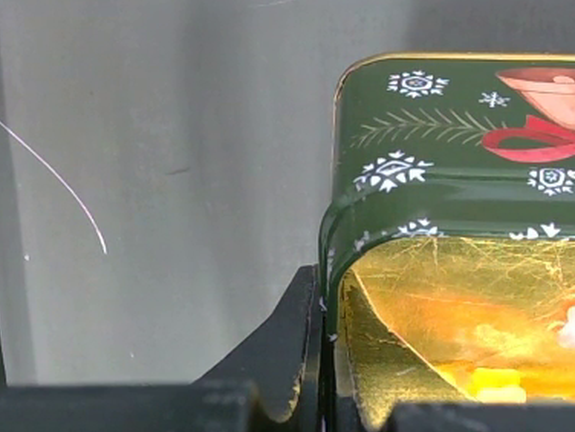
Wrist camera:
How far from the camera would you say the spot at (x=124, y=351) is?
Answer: roughly 22 centimeters
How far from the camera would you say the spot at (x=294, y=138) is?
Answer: roughly 19 centimeters
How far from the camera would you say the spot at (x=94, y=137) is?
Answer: roughly 19 centimeters
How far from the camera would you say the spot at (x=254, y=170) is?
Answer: roughly 20 centimeters
